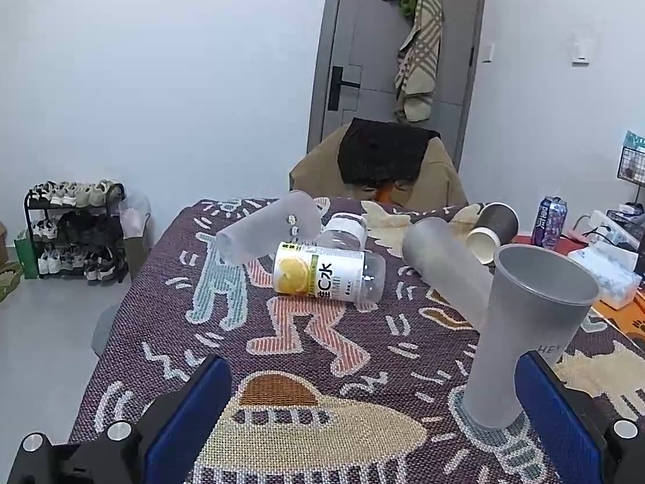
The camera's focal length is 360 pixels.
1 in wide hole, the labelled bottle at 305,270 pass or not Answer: No.
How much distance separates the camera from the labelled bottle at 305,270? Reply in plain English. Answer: In this image, the depth of the labelled bottle at 305,270 is roughly 16.1 in.
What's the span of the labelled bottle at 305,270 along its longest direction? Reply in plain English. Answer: The span of the labelled bottle at 305,270 along its longest direction is 5.2 in.
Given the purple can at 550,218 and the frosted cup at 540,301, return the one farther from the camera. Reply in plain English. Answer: Of the pair the purple can at 550,218 and the frosted cup at 540,301, the one farther out is the purple can.
